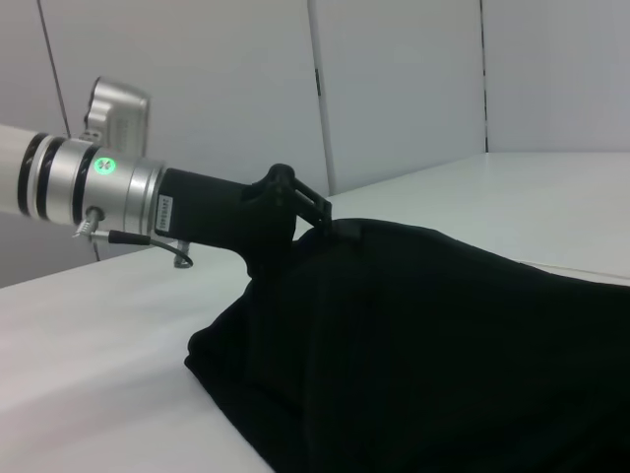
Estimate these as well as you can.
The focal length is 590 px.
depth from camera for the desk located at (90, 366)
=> 46.3cm
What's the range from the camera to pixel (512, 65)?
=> 115.7cm
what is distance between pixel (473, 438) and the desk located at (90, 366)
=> 30.1cm
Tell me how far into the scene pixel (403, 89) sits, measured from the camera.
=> 111.2cm
